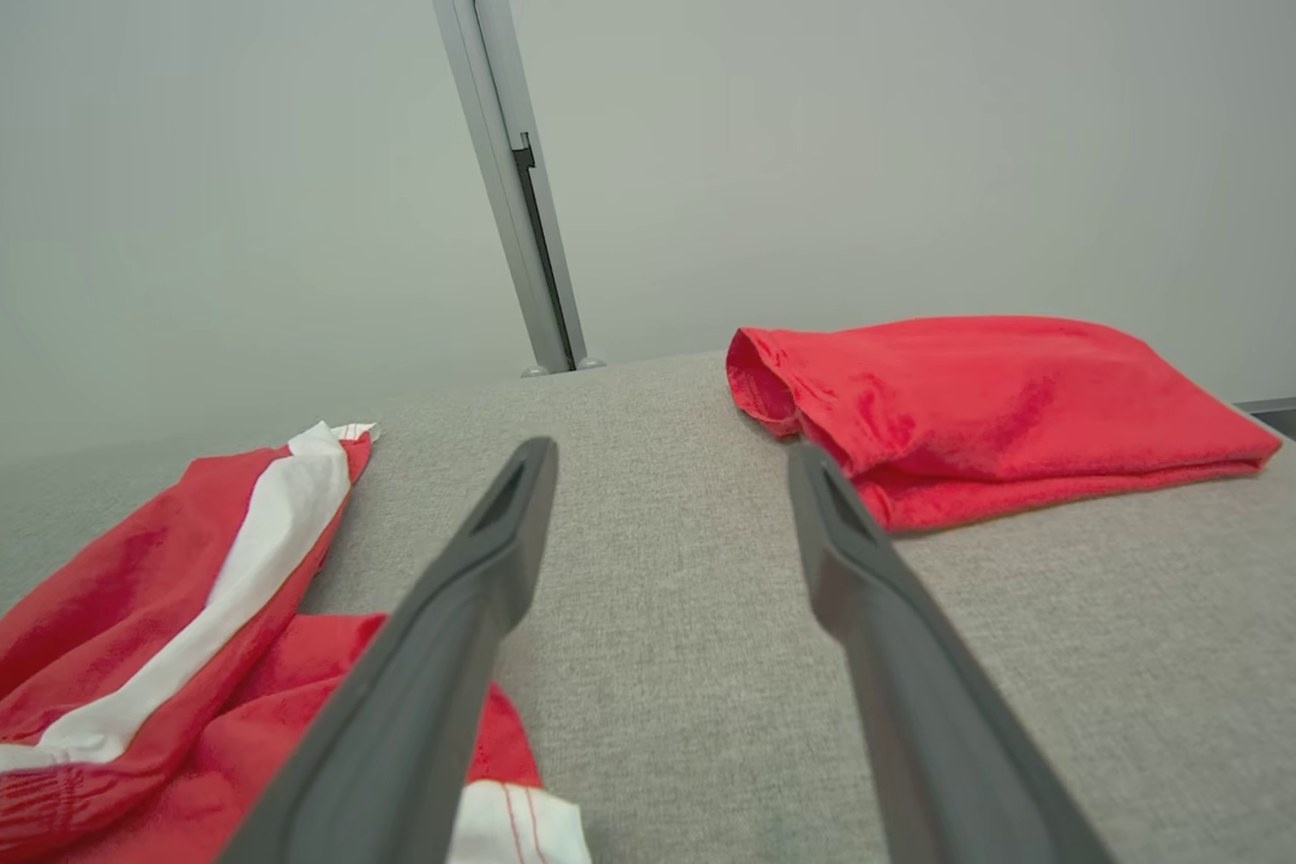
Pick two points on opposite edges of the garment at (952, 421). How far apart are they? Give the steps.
Physical span ~ 21.0 cm
Endpoints: (771, 432), (1227, 406)
Apparent span = sqrt((1227 - 771)**2 + (432 - 406)**2) = 457 px
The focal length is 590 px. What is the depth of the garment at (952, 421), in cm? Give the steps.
Depth = focal length * physical span / apparent span = 590 * 21.0 / 457 = 27.1 cm
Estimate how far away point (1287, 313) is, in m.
0.729
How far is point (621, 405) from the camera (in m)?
0.368
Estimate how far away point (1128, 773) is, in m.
0.155
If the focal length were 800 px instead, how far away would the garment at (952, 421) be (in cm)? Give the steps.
Depth = focal length * physical span / apparent span = 800 * 21.0 / 457 = 36.8 cm
